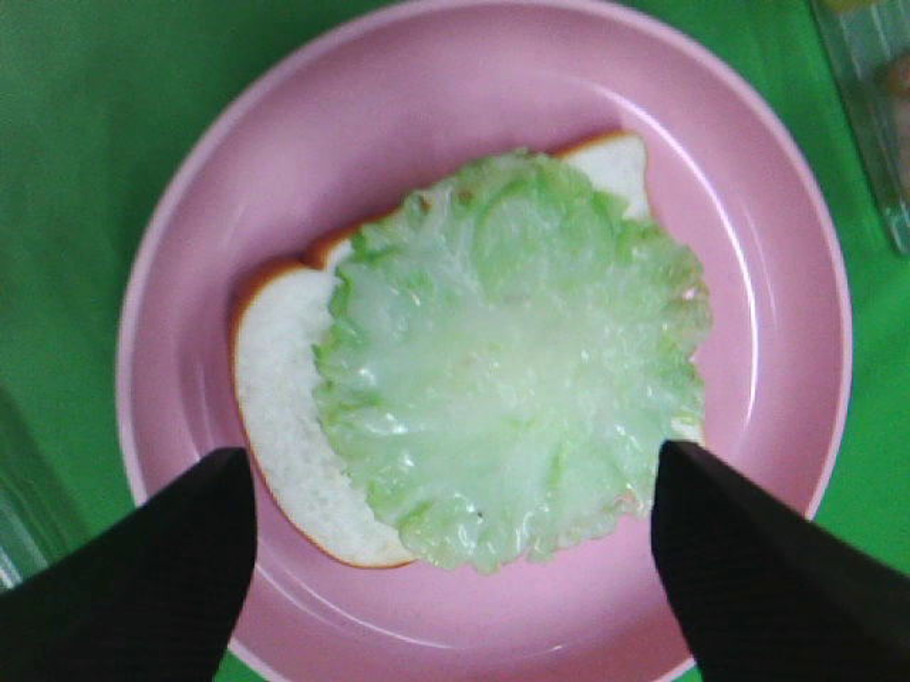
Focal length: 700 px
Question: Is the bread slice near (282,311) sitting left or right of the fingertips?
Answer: Left, that's it.

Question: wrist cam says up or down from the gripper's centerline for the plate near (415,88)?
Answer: Go up to aim at the plate.

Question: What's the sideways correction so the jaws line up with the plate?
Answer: I'd say 8 mm to the left.

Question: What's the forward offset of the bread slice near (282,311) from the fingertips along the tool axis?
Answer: About 74 mm.

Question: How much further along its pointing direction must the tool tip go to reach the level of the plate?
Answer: That'd be 100 mm.

